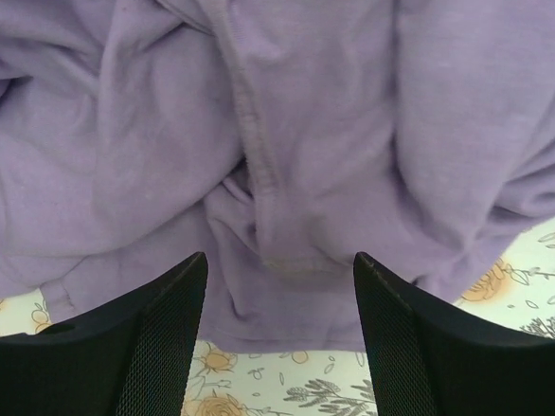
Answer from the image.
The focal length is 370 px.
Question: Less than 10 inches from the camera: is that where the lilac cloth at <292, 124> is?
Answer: yes

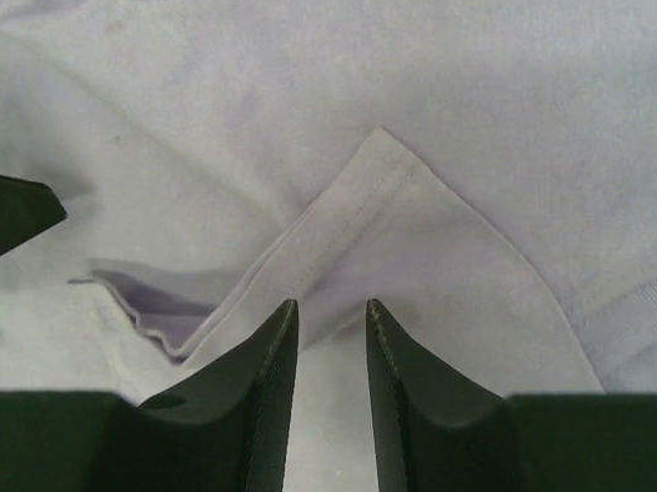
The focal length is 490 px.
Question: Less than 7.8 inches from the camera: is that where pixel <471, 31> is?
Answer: yes

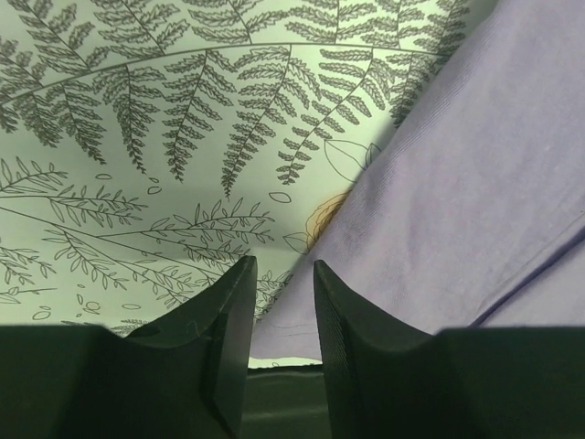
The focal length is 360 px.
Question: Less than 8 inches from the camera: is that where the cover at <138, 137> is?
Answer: yes

